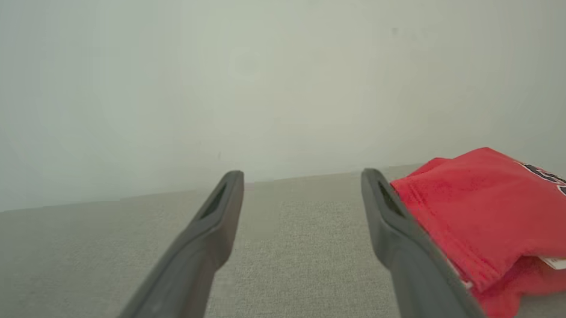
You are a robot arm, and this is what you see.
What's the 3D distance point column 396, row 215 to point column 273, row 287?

Looks like 21.1 centimeters.

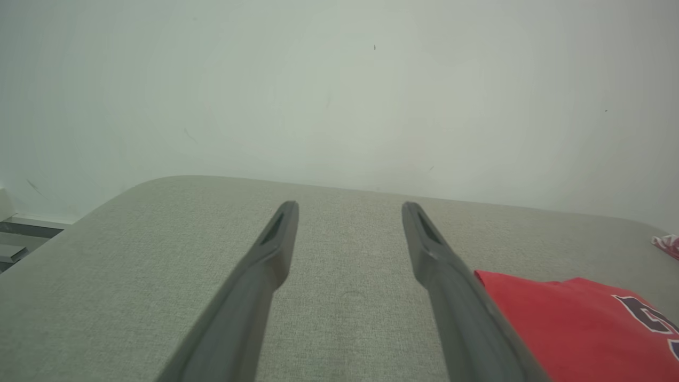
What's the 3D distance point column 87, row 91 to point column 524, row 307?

Looks like 86.0 centimeters.

